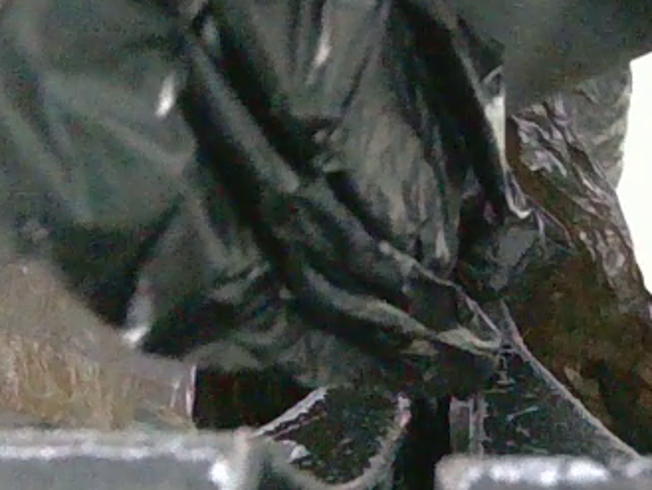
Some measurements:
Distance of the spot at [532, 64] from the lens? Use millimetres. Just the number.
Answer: 107
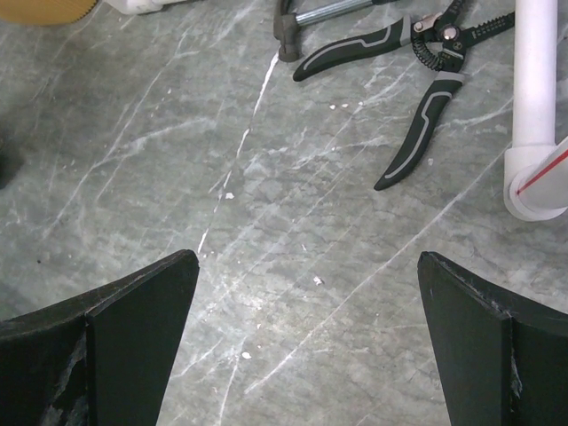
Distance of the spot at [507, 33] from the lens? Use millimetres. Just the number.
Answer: 264
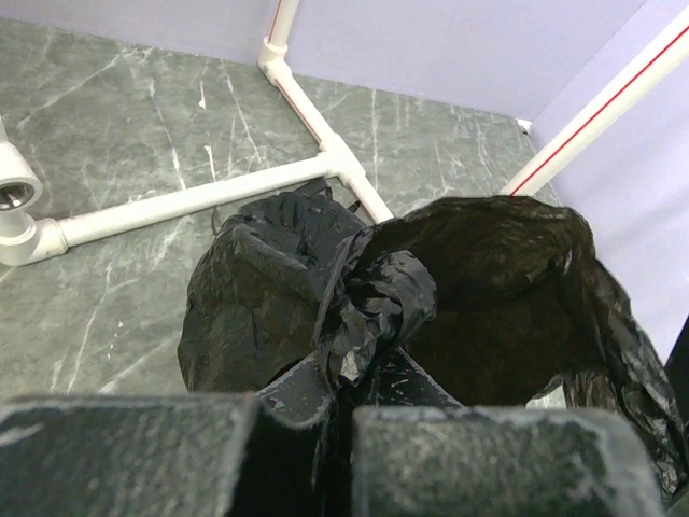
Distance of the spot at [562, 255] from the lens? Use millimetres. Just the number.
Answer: 169
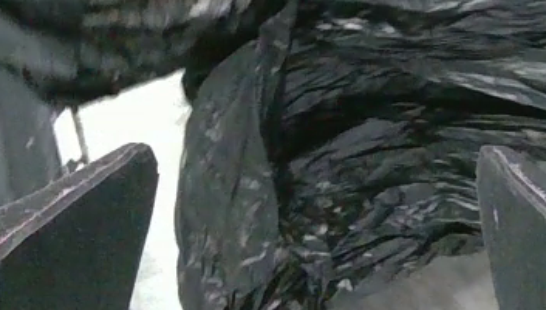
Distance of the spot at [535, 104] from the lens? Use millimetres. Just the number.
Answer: 235
